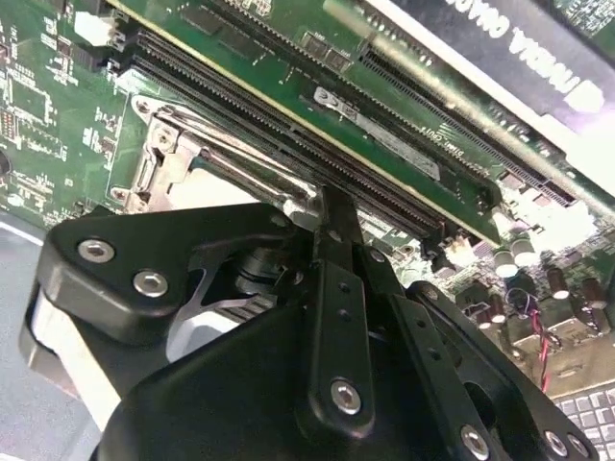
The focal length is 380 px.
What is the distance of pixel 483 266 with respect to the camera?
0.172 metres

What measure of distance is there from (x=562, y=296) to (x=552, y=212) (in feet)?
0.127

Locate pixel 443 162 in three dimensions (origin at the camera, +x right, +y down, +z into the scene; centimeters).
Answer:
(4.9, -2.3, 13.5)

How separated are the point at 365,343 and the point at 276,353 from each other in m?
0.019

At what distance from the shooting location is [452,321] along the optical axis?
0.111 meters

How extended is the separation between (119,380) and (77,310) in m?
0.016

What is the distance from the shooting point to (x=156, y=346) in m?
0.073

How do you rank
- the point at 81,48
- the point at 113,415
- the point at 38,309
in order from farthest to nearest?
the point at 81,48, the point at 38,309, the point at 113,415

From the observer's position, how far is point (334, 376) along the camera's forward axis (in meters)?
0.067

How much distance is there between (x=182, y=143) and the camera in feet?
0.496

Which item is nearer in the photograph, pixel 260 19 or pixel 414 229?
pixel 260 19

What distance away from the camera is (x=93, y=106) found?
155mm

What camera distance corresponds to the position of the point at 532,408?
0.281 ft

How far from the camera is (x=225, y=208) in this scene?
0.112 metres

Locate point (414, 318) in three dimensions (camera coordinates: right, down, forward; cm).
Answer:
(2.7, 2.3, 9.5)

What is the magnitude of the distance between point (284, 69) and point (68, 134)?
0.114 meters

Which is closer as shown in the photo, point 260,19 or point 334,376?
point 334,376

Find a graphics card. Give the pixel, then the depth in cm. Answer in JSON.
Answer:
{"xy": [539, 58], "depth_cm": 4.9}
